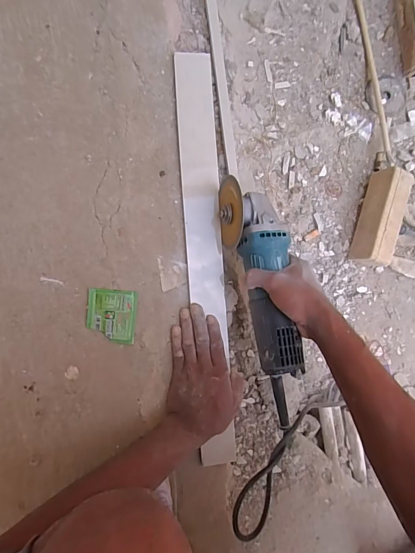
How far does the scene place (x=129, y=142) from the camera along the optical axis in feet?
1.70

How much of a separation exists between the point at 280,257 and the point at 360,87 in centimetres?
39.1

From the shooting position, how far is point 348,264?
0.61 metres

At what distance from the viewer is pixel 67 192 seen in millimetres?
509

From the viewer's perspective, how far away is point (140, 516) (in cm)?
18.7

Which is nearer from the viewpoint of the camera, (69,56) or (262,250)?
(262,250)

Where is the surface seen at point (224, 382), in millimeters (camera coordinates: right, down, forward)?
(23, 144, 483)

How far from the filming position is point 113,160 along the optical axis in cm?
51.7

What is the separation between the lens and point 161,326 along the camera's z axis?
0.52m

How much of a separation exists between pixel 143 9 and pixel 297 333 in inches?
20.07

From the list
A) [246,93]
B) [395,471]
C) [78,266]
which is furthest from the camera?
[246,93]

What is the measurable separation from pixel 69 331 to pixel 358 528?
52.3 centimetres

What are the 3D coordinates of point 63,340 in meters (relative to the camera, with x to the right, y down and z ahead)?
(-0.205, 0.092, 0.509)

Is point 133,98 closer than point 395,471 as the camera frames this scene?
No

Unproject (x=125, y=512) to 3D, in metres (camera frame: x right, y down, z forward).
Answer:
(-0.043, 0.123, 0.186)

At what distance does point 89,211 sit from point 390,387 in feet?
1.43

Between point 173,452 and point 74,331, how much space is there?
0.705 ft

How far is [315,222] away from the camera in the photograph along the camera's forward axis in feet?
1.99

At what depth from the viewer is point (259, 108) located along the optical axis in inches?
23.40

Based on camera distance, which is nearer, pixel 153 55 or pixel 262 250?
pixel 262 250

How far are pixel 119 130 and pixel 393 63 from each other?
50.1cm

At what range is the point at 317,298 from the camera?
41.6 centimetres

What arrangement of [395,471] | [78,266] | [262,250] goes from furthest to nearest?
[78,266] → [262,250] → [395,471]
